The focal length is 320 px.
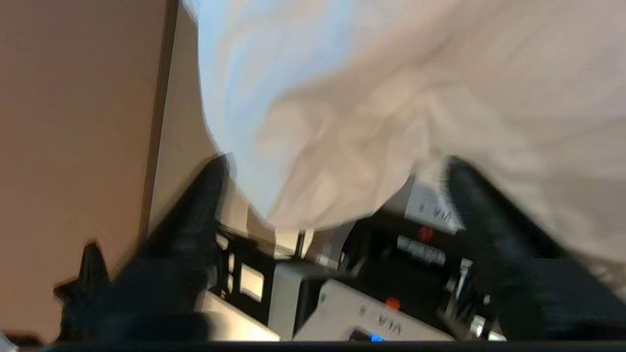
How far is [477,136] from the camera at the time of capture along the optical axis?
0.264 metres

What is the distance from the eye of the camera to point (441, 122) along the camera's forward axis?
279mm

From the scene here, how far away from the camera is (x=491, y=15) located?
23.0cm

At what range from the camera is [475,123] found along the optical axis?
26.1 cm

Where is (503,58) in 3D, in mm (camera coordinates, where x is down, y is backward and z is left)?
(-90, -234, -141)

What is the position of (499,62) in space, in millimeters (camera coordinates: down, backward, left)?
(-87, -236, -140)

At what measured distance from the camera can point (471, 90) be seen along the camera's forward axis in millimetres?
257

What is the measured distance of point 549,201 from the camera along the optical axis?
0.261 m

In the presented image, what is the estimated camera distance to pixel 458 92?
0.867 feet

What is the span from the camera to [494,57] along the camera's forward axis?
23.7 centimetres

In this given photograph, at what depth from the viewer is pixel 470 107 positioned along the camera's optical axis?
0.260 metres
